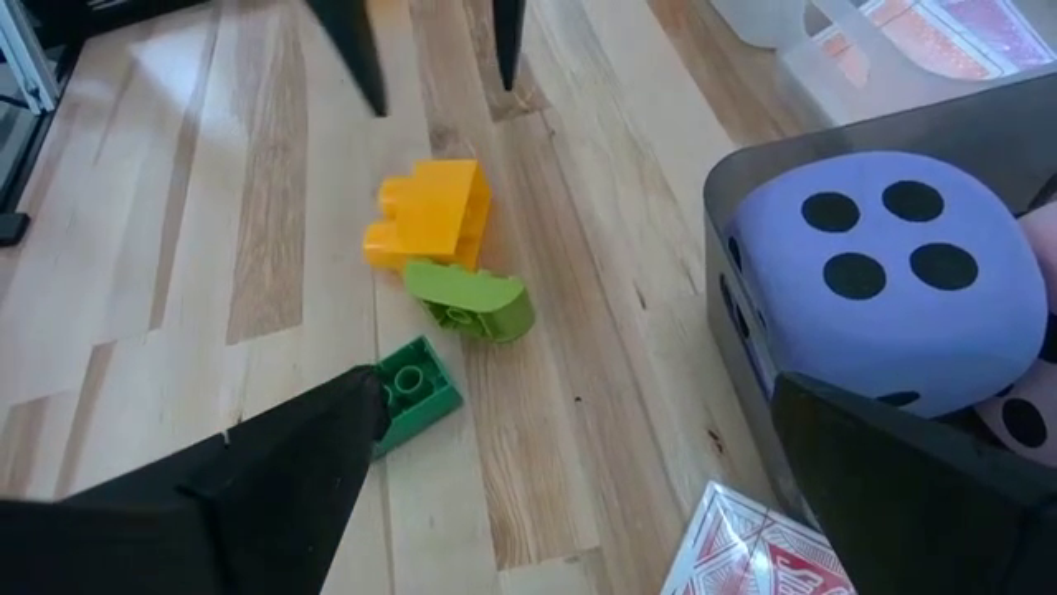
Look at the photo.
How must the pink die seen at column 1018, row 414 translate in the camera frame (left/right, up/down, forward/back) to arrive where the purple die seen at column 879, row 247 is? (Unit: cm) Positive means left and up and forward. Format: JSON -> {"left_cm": 6.0, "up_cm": 5.6, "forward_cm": -1.7}
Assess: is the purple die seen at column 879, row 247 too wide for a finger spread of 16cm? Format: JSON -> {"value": false}
